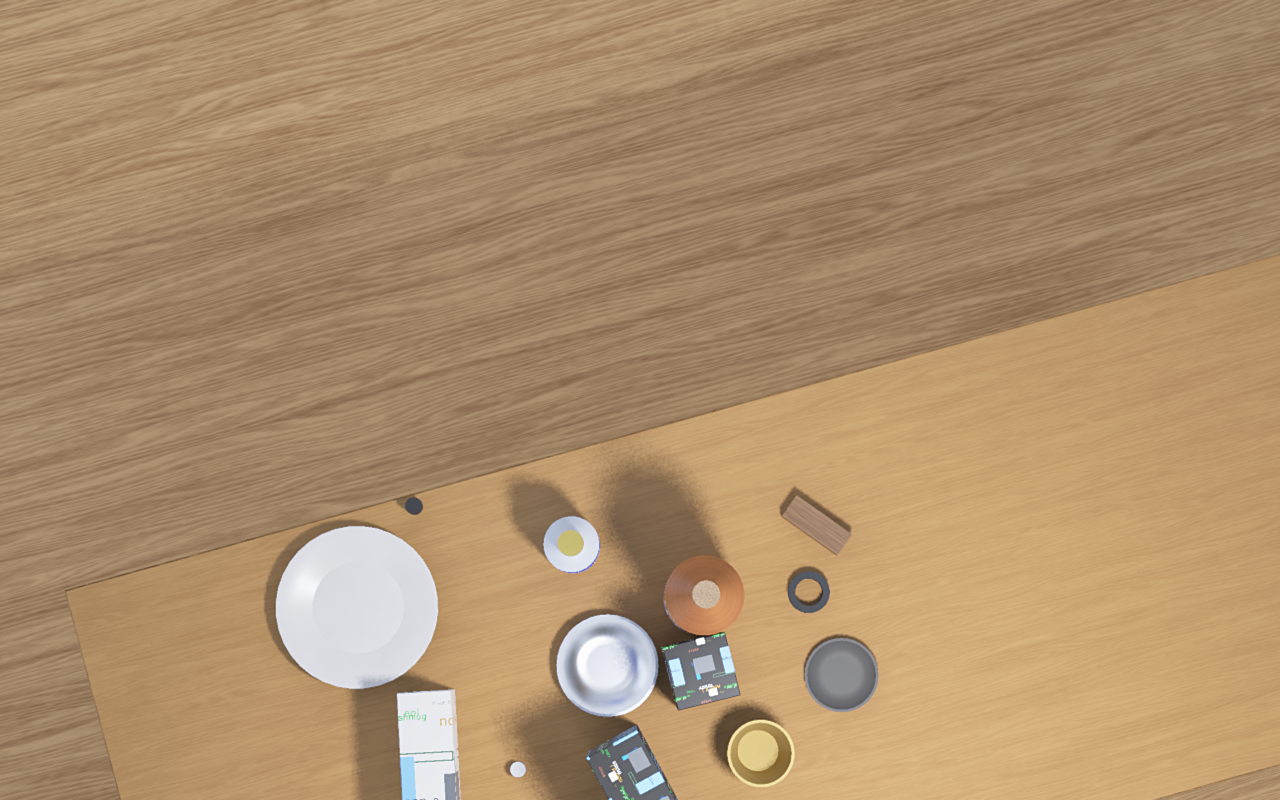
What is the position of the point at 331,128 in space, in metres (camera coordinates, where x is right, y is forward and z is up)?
(-0.456, 4.846, 0.401)

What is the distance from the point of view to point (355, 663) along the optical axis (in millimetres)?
3838

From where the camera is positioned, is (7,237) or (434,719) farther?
(7,237)

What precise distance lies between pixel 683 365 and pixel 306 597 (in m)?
1.113

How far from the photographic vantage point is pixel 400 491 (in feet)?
15.774

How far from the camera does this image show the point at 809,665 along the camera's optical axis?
150.86 inches

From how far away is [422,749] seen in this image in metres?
3.746

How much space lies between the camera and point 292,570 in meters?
3.836

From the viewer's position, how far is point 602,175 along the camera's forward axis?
15.883 ft

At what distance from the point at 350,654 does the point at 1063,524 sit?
0.851 meters

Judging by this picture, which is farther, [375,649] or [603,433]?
[603,433]

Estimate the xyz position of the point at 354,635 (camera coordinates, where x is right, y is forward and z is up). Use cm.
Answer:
(-33.5, 384.5, -27.6)

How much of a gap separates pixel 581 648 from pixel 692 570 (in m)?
0.295

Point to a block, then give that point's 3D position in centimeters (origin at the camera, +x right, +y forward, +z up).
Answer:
[816, 525], at (20.6, 383.3, -14.7)

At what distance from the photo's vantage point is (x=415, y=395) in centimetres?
481.8

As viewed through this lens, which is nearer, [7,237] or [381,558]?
[381,558]

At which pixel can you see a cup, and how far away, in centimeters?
(761, 753), 383.6 centimeters

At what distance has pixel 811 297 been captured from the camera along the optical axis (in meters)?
4.828

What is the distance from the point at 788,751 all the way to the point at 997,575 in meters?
0.331
